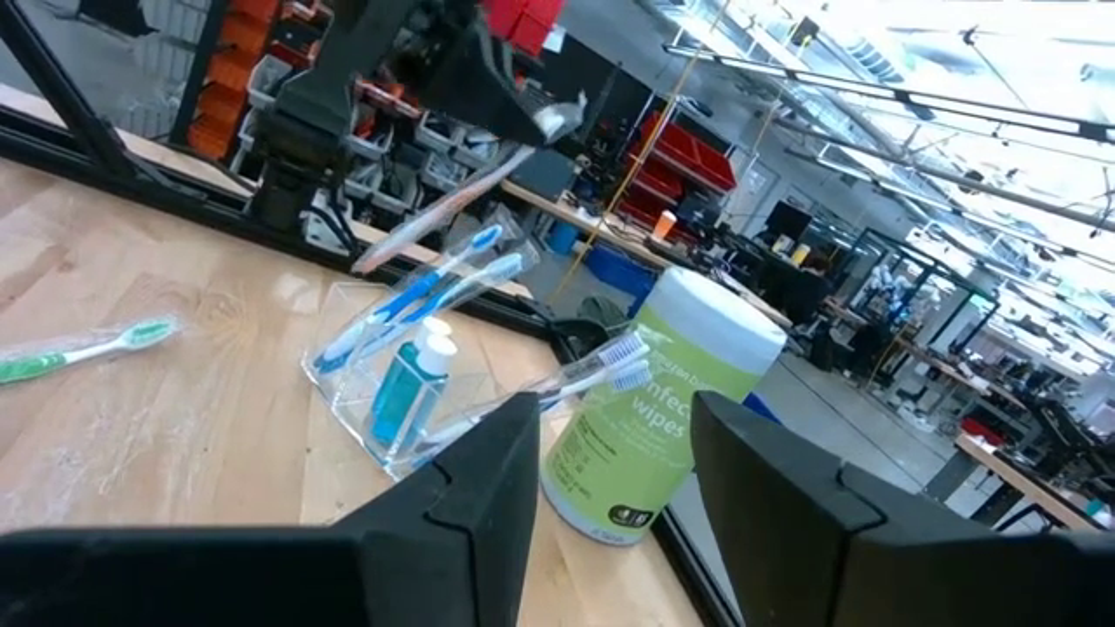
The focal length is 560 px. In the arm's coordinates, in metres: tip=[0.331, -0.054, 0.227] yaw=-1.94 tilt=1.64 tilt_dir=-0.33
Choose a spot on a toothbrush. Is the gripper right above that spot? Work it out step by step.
Toothbrush: pixel (21, 368)
Where the gripper would land: below the image
Error right in the image ≈ -0.249 m
Error up in the image ≈ 0.193 m
Image right, in the arm's axes = (cos(yaw), sin(yaw)) = (cos(-1.94), sin(-1.94)) = (-0.361, -0.933)
Image up, in the arm's axes = (-sin(yaw), cos(yaw)) = (0.933, -0.361)
Move = error right × image right + error up × image up = -0.249 × (-0.361, -0.933) + 0.193 × (0.933, -0.361) = (0.270, 0.163) m
Target = tip + move = (0.331, -0.054) + (0.270, 0.163) = (0.601, 0.109) m
Length of the move = √(0.270² + 0.163²) = 0.315 m
Lined up (within 0.02 m)? 0.315 ≥ 0.02, so no
